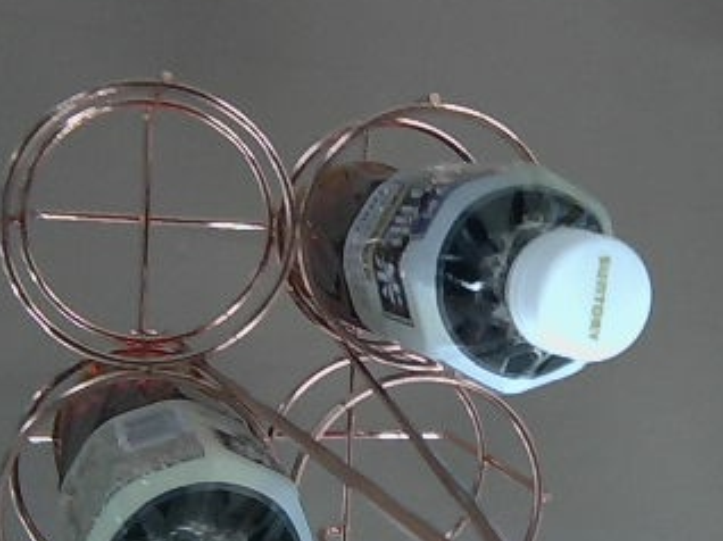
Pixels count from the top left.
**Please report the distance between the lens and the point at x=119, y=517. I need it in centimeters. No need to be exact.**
I'd say 28 cm.

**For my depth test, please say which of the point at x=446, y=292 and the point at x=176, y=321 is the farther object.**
The more distant is the point at x=176, y=321.

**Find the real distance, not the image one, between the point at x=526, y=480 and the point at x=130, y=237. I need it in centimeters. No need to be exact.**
Around 23 cm.

